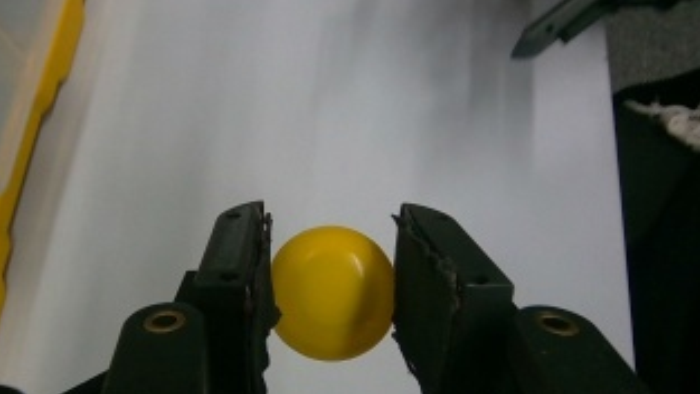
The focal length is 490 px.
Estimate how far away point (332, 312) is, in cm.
8.9
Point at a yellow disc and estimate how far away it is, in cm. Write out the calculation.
Position in the image: (334, 278)
Edges: (333, 227), (333, 359)
Size in the image = 359 - 227 = 132 px
Physical size ≈ 2.4 cm
Distance = focal length * physical size / size in the image = 490 * 2.4 / 132 = 8.9 cm
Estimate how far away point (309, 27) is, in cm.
32.4
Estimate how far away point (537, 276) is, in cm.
26.9
